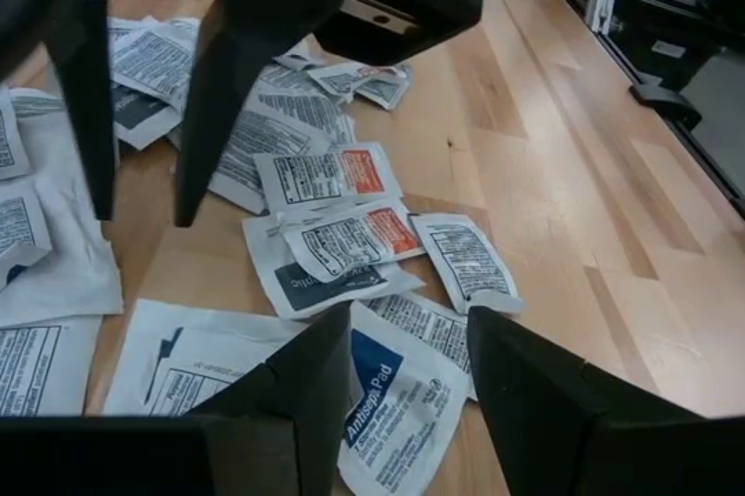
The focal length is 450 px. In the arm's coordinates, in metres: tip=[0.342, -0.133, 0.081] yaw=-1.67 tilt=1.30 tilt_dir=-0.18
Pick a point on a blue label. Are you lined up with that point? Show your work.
Blue label: at (375, 358)
Spot straight below the gripper: (373, 407)
Gap right in the image: about 0.000 m
Gap up in the image: about 0.014 m
Image right, in the arm's axes = (cos(yaw), sin(yaw)) = (cos(-1.67), sin(-1.67)) = (-0.099, -0.995)
Image up, in the arm's axes = (-sin(yaw), cos(yaw)) = (0.995, -0.099)
Move = gap right * image right + gap up * image up = 0.000 * (-0.099, -0.995) + 0.014 * (0.995, -0.099) = (0.014, -0.001) m
Target = tip + move = (0.342, -0.133) + (0.014, -0.001) = (0.356, -0.134) m
Distance to move = sqrt(0.014^2 + (-0.001)^2) = 0.014 m
Lined up (within 0.02 m)? 0.014 < 0.02, so yes
